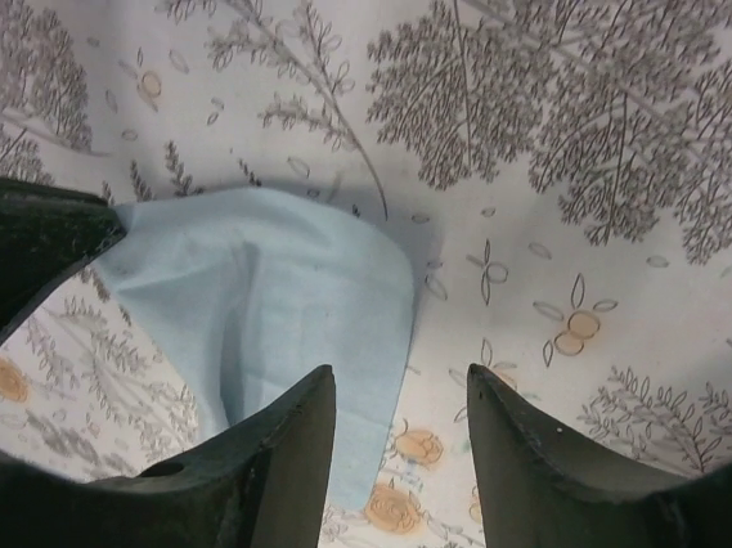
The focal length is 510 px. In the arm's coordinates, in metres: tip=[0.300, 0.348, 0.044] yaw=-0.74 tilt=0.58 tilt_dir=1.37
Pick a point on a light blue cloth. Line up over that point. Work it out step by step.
Light blue cloth: pixel (260, 286)
Spot straight below the gripper: (427, 338)
Gap right in the picture ≈ -0.064 m
Gap up in the picture ≈ 0.014 m
Picture right, in the arm's axes = (cos(yaw), sin(yaw)) = (cos(-0.74), sin(-0.74)) = (0.738, -0.674)
Picture up, in the arm's axes = (-sin(yaw), cos(yaw)) = (0.674, 0.738)
Move = gap right * picture right + gap up * picture up = -0.064 * (0.738, -0.674) + 0.014 * (0.674, 0.738) = (-0.038, 0.053) m
Target = tip + move = (0.300, 0.348) + (-0.038, 0.053) = (0.262, 0.401) m
Length of the move = sqrt((-0.038)^2 + 0.053^2) = 0.065 m
Lined up already (within 0.02 m)? 0.065 >= 0.02, so no
